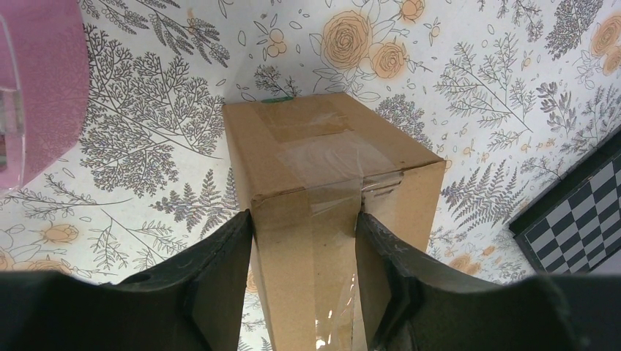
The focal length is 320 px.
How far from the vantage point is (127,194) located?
22.8 centimetres

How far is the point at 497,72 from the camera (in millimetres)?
289

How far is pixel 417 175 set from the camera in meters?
0.149

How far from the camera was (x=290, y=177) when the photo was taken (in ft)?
0.451

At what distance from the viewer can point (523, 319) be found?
1.61 inches

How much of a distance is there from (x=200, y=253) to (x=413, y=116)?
0.239m

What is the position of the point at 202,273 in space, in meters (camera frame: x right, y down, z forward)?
(-0.028, 0.024, 0.080)

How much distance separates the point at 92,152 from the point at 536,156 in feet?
1.481

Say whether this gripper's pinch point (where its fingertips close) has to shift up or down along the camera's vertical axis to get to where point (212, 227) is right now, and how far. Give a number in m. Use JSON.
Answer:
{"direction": "down", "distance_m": 0.023}

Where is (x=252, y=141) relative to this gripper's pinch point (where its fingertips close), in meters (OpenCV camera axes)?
(-0.030, -0.039, 0.019)

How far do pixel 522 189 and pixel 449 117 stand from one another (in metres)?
0.193

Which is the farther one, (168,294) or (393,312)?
(393,312)

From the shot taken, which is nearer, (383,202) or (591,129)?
(383,202)

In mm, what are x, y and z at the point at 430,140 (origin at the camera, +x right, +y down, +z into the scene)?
(114, -38, 304)

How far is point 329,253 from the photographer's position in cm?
15.5

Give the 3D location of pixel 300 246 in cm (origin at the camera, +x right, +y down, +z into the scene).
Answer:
(-0.5, 3.2, 14.6)

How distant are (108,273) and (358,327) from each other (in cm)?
20.6

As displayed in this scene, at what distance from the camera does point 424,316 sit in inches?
2.64

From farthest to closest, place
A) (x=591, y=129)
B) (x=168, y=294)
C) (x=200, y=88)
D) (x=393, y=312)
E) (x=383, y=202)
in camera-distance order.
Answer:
(x=591, y=129)
(x=200, y=88)
(x=383, y=202)
(x=393, y=312)
(x=168, y=294)

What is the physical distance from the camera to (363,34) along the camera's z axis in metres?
0.227

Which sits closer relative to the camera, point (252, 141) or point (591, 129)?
point (252, 141)

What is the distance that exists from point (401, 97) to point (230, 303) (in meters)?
0.221

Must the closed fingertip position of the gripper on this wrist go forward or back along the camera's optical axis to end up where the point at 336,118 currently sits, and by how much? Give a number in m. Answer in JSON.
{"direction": "forward", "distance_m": 0.047}

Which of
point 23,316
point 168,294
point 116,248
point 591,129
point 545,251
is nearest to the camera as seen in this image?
point 23,316

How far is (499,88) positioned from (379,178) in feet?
0.767

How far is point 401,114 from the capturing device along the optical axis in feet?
0.905

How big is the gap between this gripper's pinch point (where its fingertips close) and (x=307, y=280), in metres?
0.035
